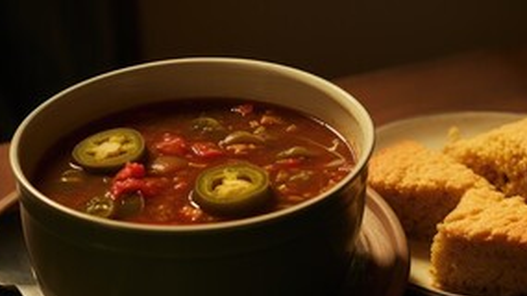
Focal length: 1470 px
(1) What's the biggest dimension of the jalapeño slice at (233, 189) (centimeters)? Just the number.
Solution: 3
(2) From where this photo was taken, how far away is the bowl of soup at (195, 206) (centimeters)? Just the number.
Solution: 62
